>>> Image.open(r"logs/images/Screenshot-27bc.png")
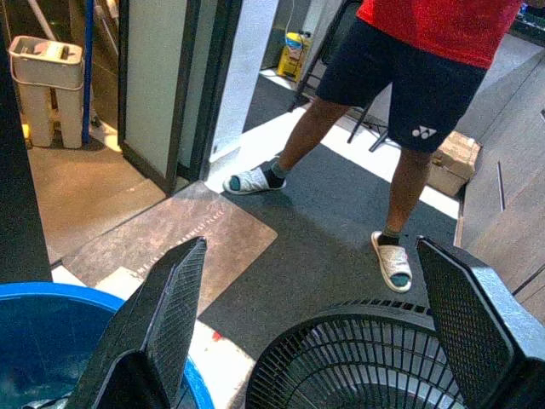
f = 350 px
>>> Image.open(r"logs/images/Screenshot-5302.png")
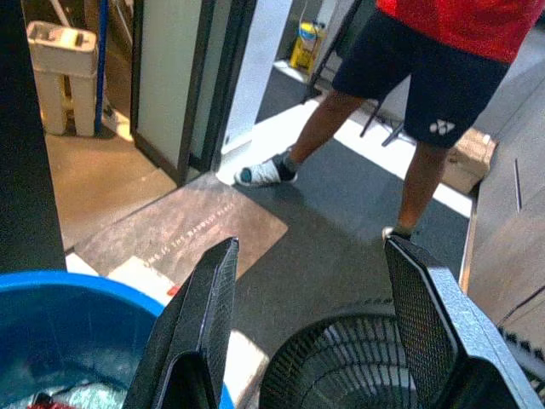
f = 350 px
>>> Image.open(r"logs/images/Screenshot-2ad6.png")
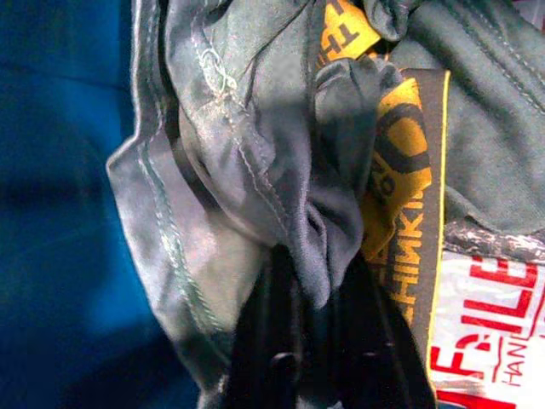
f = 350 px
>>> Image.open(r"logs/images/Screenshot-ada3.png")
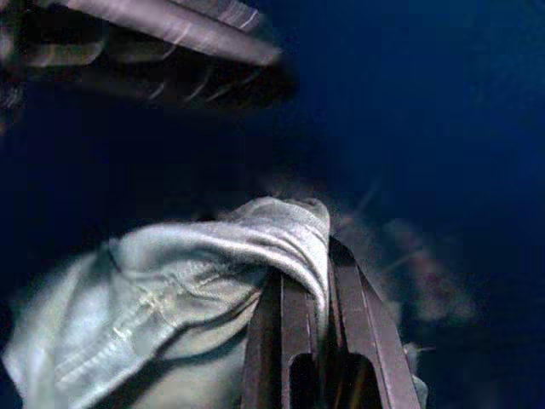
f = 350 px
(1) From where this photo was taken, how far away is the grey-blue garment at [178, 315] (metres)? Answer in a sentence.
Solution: That's 0.104 m.
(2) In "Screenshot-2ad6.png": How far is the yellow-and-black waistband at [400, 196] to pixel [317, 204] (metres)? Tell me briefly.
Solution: About 0.031 m.
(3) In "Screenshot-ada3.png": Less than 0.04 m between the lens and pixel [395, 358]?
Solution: Nope
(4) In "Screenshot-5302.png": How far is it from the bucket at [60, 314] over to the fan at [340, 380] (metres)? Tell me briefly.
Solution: 0.277 m or so.
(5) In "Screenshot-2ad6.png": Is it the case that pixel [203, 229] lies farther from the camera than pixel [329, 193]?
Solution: Yep
